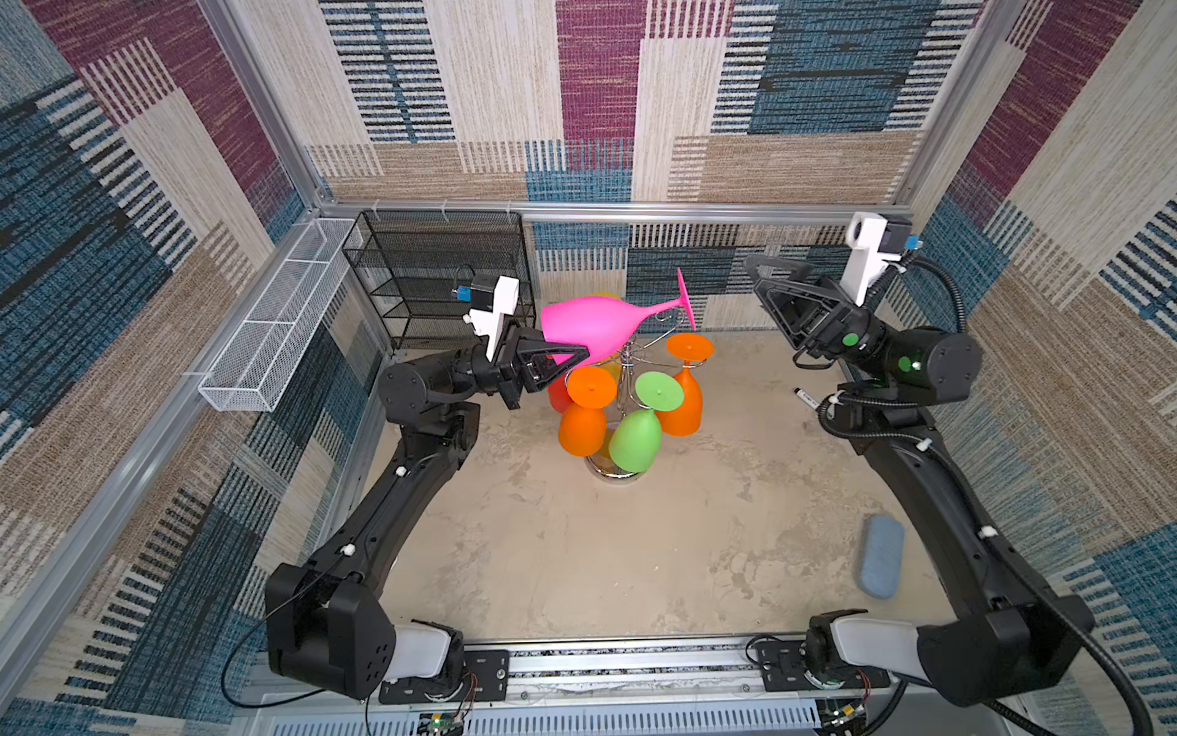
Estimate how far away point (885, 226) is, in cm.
44.3
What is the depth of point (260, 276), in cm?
79.3
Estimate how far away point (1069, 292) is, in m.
0.646
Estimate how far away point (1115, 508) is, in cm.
59.7
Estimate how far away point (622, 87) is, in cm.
80.7
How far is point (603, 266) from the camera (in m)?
1.113
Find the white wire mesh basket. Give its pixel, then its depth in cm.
(251, 373), 71.3 cm
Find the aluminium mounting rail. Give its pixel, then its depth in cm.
(612, 682), 74.8 cm
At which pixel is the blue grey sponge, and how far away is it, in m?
(877, 573), 0.833 m
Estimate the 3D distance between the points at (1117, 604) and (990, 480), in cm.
22.4
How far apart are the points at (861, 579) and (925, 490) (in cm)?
45.2
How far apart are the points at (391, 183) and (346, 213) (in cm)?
11.1
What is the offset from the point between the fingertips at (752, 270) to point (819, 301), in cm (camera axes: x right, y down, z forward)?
5.0, 4.0, -4.4
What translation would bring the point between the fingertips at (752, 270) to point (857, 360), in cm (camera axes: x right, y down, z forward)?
12.2, 9.6, 1.8
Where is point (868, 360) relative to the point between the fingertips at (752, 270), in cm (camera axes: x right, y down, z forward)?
13.1, 9.6, 1.1
